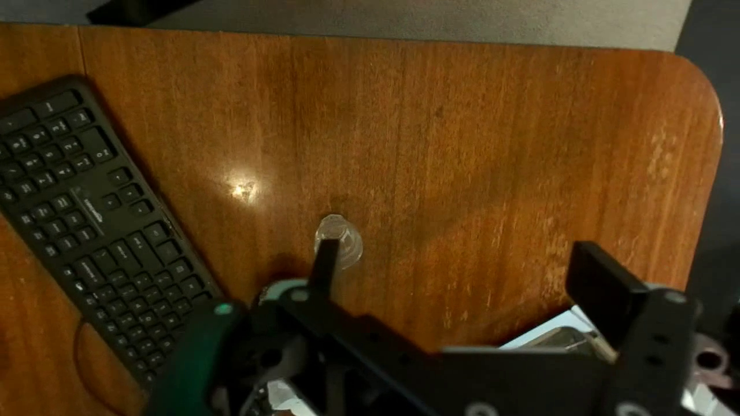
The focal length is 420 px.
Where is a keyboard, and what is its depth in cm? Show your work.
Pixel: (91, 220)
Edges: (43, 264), (154, 192)
Size in the image = √((154 − 43)² + (264 − 192)²) = 132 px
Real size ≈ 13.2 cm
Depth = focal length × real size ÷ size in the image = 420 × 13.2 ÷ 132 = 42.0 cm
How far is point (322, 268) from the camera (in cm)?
13.3
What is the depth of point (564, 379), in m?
0.088
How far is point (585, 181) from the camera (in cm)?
54.3
